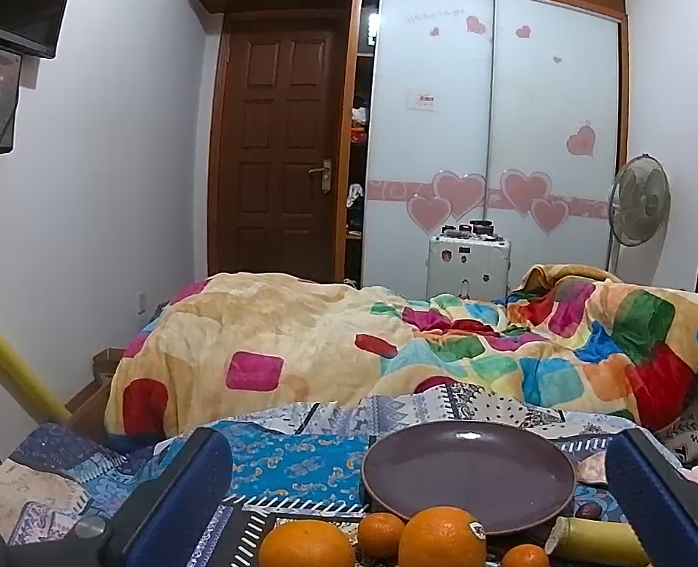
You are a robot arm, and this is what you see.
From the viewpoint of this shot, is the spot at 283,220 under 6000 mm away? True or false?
True.
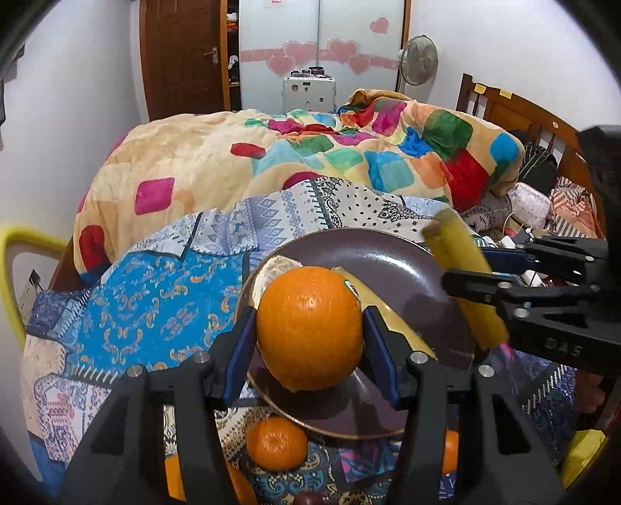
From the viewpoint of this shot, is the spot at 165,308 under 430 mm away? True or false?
True.
